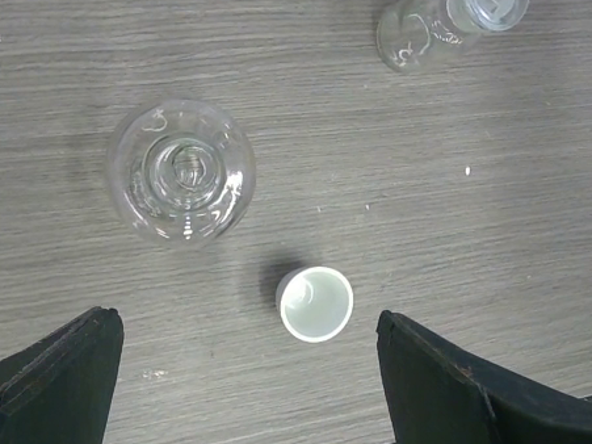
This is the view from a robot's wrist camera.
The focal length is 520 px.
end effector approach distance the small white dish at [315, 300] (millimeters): 100
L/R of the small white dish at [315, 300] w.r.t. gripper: right
